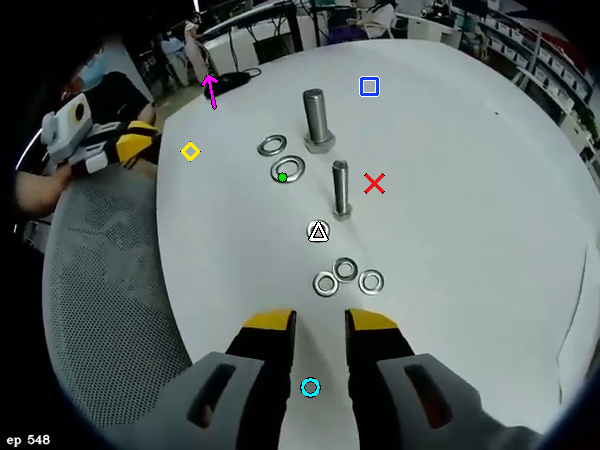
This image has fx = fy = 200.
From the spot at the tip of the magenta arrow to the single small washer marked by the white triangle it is 3.988 m.
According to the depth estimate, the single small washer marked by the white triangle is 0.164 m from the camera.
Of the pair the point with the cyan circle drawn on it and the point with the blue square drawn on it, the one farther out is the point with the blue square drawn on it.
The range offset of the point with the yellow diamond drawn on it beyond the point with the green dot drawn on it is 0.058 m.
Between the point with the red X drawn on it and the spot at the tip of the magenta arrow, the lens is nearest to the point with the red X drawn on it.
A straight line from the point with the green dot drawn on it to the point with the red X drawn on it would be 0.090 m long.
